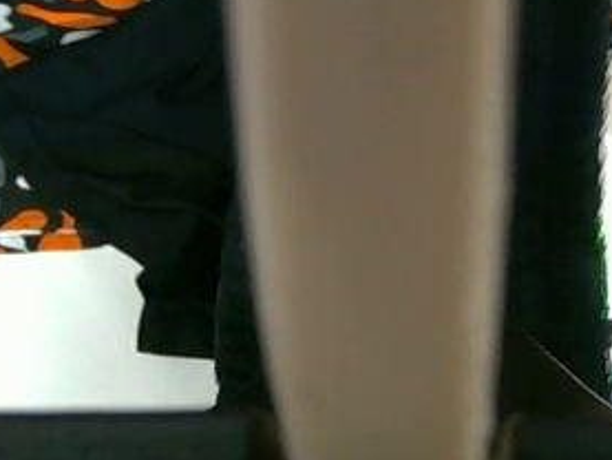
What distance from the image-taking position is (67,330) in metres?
0.514

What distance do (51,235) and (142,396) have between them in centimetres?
10.7

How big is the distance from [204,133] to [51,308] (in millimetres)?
130

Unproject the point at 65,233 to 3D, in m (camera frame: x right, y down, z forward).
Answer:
(-0.136, 0.001, 0.523)

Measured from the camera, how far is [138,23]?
1.568 feet

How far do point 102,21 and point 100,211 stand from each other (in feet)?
0.362

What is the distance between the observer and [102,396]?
0.506m

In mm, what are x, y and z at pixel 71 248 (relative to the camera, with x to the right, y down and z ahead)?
(-132, 9, 521)

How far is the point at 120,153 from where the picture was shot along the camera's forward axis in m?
0.516

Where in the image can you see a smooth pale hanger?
[367, 58]

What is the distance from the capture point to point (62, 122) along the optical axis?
515mm

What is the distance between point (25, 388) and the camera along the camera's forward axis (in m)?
0.512

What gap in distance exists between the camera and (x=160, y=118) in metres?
0.508

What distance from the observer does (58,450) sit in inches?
1.42

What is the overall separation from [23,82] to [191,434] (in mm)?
510
